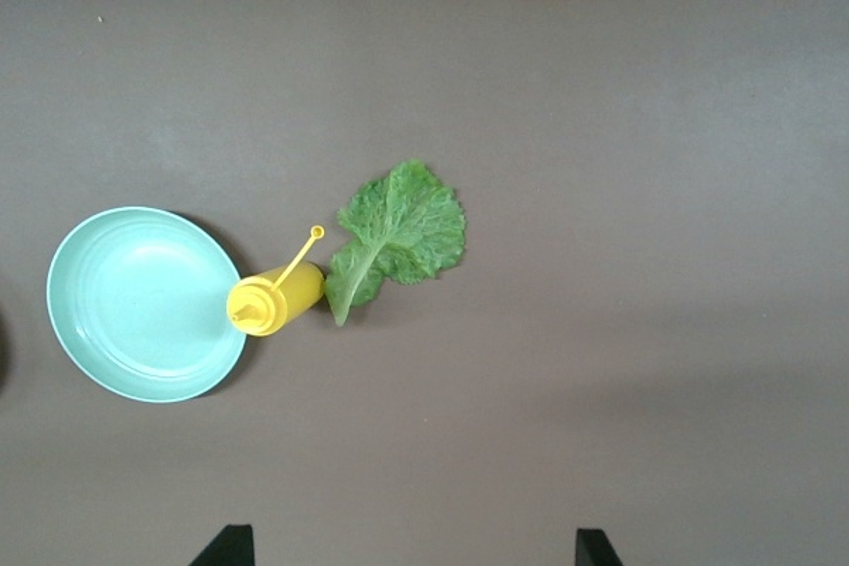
If the photo is rotated 180 degrees, on which side of the leaf does the yellow squeeze bottle seen at 265,300 appear, right or left? -> Right
If the arm must stay on the far side of the leaf from the yellow squeeze bottle seen at 265,300, which side of the leaf should it be on, left or right? -> Right
